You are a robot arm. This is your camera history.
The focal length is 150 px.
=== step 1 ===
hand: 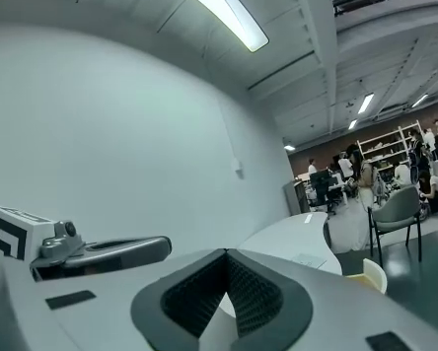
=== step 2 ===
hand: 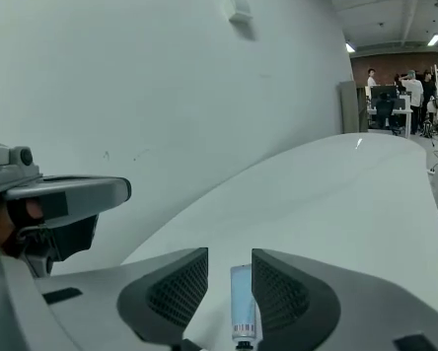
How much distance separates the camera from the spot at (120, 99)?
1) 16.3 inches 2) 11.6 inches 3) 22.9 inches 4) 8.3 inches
2) 11.6 inches

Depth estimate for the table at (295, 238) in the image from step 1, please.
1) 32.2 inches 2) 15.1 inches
1) 32.2 inches

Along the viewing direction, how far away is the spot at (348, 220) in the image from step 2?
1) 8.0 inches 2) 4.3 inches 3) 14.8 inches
1) 8.0 inches

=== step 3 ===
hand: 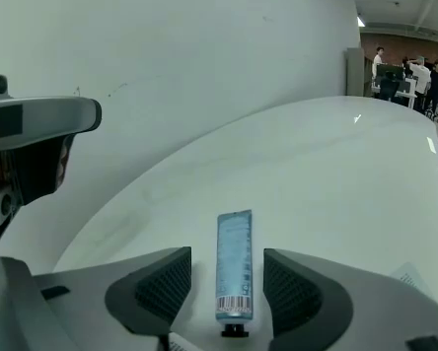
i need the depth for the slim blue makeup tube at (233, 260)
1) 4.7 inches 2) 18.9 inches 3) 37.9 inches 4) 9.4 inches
1) 4.7 inches

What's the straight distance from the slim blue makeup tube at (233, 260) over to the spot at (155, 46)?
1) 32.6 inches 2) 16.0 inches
2) 16.0 inches

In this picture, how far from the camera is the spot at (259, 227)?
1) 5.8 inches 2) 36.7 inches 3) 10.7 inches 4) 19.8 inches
1) 5.8 inches

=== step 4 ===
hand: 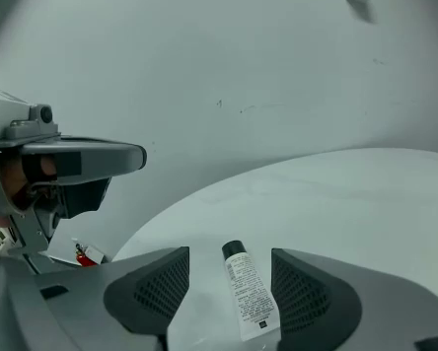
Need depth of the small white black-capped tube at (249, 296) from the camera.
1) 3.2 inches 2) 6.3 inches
2) 6.3 inches

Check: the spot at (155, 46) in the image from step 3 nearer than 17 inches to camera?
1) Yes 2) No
1) Yes

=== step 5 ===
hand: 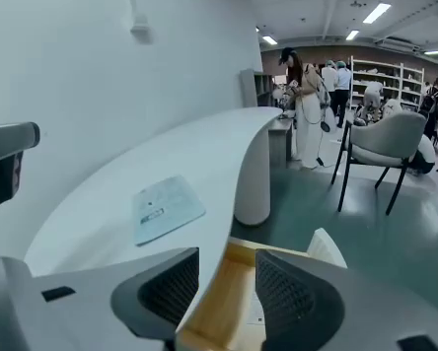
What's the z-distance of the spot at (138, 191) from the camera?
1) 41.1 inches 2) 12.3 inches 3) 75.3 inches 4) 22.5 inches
2) 12.3 inches

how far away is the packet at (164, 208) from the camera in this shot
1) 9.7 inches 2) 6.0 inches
1) 9.7 inches

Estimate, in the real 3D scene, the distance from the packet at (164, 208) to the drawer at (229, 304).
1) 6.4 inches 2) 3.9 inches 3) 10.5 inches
3) 10.5 inches

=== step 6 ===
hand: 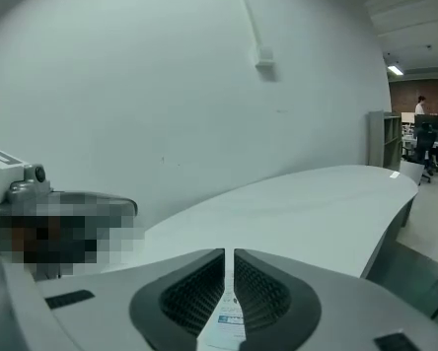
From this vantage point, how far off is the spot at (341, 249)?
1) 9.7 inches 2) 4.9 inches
1) 9.7 inches

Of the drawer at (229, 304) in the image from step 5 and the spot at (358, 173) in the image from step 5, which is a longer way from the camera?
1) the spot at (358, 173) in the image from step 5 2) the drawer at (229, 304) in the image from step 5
1) the spot at (358, 173) in the image from step 5

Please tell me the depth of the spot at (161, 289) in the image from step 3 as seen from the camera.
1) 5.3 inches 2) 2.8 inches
2) 2.8 inches

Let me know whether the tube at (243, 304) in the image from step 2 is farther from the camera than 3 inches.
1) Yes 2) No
1) Yes

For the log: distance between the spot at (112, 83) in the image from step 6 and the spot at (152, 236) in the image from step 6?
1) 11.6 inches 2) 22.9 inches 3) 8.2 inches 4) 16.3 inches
2) 22.9 inches

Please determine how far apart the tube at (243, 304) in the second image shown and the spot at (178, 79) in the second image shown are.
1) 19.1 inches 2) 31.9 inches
1) 19.1 inches

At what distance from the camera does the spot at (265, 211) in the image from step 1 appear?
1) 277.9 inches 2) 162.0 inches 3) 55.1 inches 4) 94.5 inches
3) 55.1 inches

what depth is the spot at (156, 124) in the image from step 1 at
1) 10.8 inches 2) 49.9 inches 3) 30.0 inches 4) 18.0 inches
3) 30.0 inches

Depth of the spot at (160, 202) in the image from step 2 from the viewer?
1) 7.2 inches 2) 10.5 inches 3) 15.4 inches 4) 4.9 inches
3) 15.4 inches

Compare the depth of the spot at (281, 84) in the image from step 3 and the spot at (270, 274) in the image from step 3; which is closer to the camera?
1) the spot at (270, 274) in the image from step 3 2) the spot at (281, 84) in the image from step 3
1) the spot at (270, 274) in the image from step 3

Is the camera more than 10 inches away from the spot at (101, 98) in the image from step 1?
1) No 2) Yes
2) Yes

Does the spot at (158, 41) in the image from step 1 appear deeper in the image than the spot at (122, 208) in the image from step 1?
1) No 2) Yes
2) Yes

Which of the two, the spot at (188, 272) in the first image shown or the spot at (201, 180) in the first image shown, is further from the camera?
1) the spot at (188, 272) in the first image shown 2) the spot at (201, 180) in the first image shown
2) the spot at (201, 180) in the first image shown

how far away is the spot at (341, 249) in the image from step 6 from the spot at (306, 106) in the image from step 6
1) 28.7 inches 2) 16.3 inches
1) 28.7 inches

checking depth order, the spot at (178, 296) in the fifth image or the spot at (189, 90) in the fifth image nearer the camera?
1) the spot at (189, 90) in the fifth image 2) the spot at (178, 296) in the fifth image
2) the spot at (178, 296) in the fifth image

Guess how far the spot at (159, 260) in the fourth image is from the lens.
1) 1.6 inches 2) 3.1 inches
2) 3.1 inches

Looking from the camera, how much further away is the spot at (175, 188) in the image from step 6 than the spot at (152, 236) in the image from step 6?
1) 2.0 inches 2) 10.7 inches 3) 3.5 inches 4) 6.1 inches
4) 6.1 inches

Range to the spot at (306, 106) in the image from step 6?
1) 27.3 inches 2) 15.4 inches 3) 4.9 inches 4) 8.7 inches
1) 27.3 inches

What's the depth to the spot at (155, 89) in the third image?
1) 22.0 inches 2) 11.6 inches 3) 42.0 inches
2) 11.6 inches

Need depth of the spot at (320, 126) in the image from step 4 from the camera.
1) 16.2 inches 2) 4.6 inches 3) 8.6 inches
1) 16.2 inches

